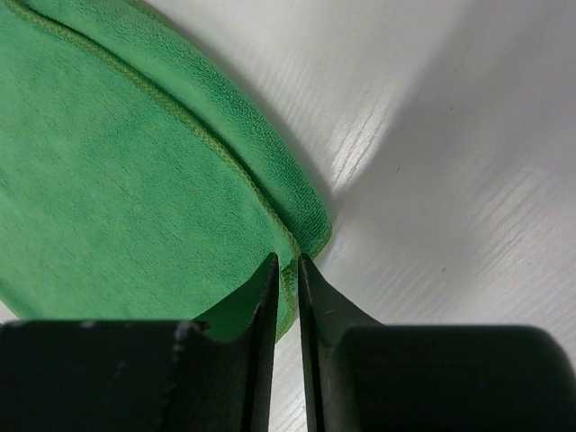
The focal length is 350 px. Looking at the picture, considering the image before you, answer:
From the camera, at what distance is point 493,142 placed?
139 mm

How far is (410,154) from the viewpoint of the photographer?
0.502 feet

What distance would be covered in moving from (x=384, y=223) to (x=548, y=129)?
7.3 centimetres

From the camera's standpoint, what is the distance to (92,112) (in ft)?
0.67

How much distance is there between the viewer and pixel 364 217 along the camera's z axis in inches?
6.68

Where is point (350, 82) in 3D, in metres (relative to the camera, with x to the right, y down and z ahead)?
(0.026, -0.058, 0.153)

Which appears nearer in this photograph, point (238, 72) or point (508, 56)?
point (508, 56)

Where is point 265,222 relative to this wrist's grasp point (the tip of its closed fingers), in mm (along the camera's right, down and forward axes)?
(-11, -13, 30)

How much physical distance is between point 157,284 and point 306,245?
0.12 m

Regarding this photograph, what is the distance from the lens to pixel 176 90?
7.04 inches

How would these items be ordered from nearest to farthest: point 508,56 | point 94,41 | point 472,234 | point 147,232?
point 508,56, point 472,234, point 94,41, point 147,232

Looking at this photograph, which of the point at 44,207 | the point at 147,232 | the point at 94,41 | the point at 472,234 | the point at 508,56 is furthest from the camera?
the point at 44,207

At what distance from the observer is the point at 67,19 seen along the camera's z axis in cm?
18.6

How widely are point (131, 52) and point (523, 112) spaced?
0.18m

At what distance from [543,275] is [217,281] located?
0.533 feet

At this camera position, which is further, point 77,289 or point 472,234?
point 77,289

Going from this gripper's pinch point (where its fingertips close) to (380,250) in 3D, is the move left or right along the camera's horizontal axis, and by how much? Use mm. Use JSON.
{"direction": "right", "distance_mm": 45}

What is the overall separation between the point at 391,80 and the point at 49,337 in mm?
147

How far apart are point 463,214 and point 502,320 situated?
5.3cm

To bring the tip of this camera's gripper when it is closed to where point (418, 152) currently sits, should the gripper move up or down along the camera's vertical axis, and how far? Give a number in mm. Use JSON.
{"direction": "up", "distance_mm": 44}

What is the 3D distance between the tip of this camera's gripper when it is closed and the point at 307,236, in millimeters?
27

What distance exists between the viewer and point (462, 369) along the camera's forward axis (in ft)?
0.11

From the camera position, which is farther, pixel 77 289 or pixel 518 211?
pixel 77 289

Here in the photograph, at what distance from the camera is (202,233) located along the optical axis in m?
0.20

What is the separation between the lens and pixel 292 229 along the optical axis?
17.4 centimetres

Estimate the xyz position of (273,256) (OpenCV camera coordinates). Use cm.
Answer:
(-0.7, 1.6, 14.4)

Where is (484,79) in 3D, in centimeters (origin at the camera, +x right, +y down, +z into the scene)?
(7.4, -5.2, 13.4)
